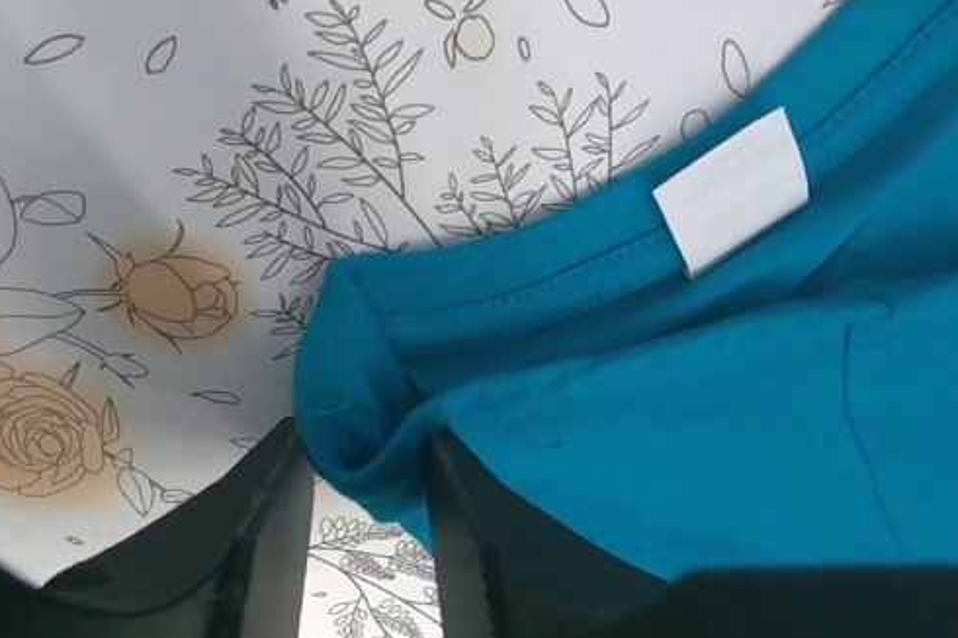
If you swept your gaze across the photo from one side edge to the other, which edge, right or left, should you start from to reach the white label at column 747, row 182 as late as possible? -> left
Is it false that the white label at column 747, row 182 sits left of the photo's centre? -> yes
